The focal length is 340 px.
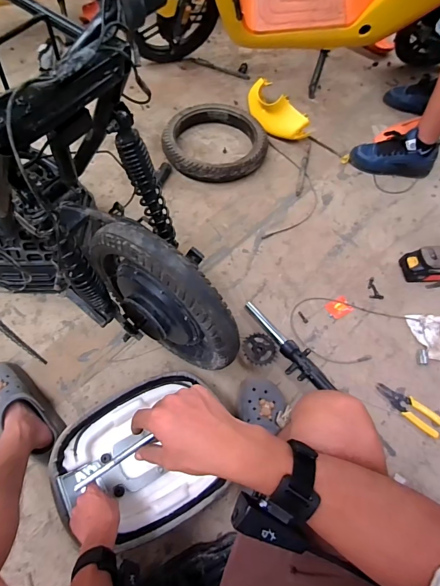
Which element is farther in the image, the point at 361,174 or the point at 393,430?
the point at 361,174

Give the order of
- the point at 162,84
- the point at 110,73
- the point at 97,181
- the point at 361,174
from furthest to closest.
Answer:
the point at 162,84 > the point at 361,174 > the point at 97,181 > the point at 110,73

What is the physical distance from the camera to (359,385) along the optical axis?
90.7 cm

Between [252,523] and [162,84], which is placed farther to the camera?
[162,84]

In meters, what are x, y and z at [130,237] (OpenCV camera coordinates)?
(-0.156, -0.095, 0.574)

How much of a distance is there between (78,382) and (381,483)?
0.70 m

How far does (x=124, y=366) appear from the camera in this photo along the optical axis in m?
0.85

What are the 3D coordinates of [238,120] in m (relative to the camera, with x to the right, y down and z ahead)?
(0.060, -0.641, 1.302)

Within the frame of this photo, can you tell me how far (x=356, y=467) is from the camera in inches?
12.80

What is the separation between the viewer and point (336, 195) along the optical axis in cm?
122.5

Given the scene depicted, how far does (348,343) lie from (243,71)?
4.130 feet

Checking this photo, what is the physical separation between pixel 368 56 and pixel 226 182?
1.08 m

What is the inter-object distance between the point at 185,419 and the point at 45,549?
584mm

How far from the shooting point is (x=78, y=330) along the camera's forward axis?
0.88 meters

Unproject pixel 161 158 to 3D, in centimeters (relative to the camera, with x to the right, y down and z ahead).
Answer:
(-21.8, -48.2, 122.5)

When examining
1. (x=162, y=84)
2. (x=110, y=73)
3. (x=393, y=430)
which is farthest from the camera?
(x=162, y=84)

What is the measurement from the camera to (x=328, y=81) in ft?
5.00

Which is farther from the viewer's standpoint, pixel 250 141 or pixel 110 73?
pixel 250 141

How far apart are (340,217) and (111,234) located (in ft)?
2.72

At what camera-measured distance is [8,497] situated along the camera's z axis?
51.1 cm

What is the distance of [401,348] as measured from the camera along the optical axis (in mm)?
963

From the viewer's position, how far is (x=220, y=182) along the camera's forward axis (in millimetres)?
1169

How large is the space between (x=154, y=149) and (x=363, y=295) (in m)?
0.88
